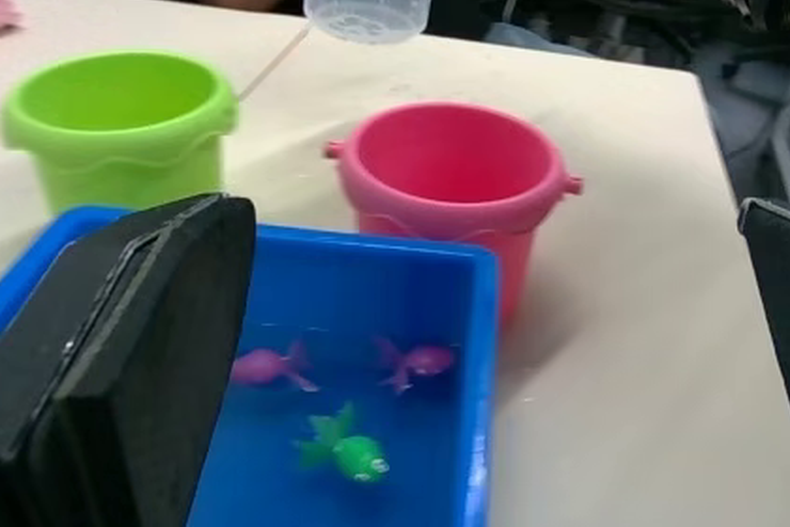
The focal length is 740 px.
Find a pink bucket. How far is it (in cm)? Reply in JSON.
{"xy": [424, 153], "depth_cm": 43.6}
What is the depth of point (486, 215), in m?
0.349
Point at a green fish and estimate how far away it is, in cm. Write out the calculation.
Position in the image: (360, 462)
Edge pixels: (304, 467), (368, 438)
Apparent span = sqrt((368 - 304)**2 + (467 - 438)**2) = 70 px
Real span ~ 2.7 cm
Depth = focal length * real span / apparent span = 740 * 2.7 / 70 = 28.5 cm
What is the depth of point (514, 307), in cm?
39.3
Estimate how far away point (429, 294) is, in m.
0.336
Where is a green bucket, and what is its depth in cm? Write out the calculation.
Position in the image: (96, 151)
Edge pixels: (3, 136), (234, 125)
Apparent span = sqrt((234 - 3)**2 + (136 - 125)**2) = 231 px
Real span ~ 11.2 cm
Depth = focal length * real span / apparent span = 740 * 11.2 / 231 = 35.9 cm
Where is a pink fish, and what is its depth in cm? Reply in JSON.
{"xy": [260, 367], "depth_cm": 33.1}
